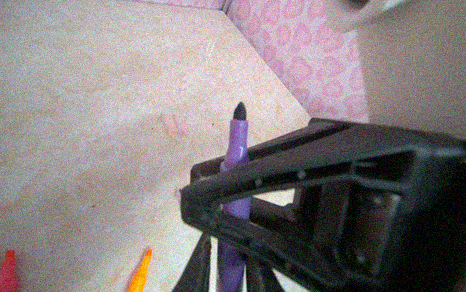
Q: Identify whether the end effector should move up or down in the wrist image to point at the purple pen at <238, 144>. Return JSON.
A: {"estimate": "up"}
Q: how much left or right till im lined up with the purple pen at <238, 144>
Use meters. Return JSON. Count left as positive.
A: {"left_m": -0.006}
